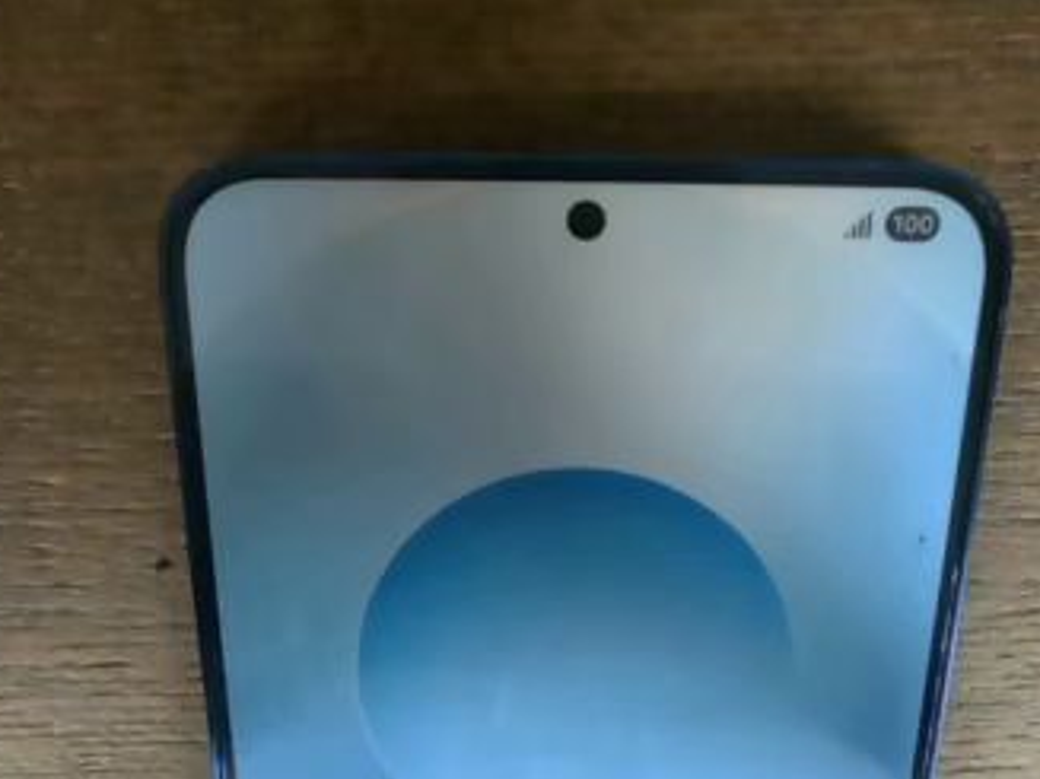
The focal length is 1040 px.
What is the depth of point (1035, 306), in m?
0.102
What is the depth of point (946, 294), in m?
0.092
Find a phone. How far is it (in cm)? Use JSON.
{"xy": [586, 386], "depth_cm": 9.4}
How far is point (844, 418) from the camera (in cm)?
9.6
